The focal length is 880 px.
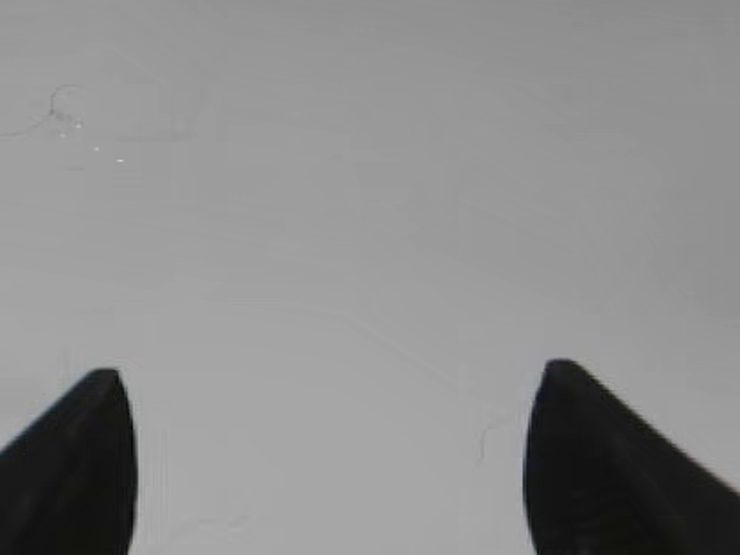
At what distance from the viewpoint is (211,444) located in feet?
1.106

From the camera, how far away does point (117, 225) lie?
1.288ft

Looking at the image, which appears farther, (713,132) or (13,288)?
(713,132)

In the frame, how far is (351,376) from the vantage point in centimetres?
36.1

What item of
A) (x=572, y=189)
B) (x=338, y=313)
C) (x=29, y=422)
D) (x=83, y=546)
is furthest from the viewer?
(x=572, y=189)

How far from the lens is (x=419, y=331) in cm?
37.7

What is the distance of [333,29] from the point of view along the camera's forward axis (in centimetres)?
48.7

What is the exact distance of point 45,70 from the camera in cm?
44.4

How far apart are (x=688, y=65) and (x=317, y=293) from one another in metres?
0.264

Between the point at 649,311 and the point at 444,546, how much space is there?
146 millimetres

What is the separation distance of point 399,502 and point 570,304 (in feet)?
0.400

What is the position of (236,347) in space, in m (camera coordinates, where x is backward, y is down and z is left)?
(-0.363, 0.029, 0.055)

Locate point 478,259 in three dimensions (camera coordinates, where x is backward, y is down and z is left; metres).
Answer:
(-0.402, -0.008, -0.049)

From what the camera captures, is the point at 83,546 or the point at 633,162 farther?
the point at 633,162

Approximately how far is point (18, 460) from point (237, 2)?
0.438 m

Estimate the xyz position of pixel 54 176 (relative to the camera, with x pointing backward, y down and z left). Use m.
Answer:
(-0.405, -0.047, 0.146)

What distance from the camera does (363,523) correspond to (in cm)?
32.6

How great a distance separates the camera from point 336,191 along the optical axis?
418 millimetres

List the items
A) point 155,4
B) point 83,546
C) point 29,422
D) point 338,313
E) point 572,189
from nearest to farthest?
point 83,546, point 29,422, point 338,313, point 572,189, point 155,4

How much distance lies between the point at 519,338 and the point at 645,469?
29.1cm

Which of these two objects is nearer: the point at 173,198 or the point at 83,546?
the point at 83,546

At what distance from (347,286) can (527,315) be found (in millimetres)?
79

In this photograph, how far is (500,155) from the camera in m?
0.442
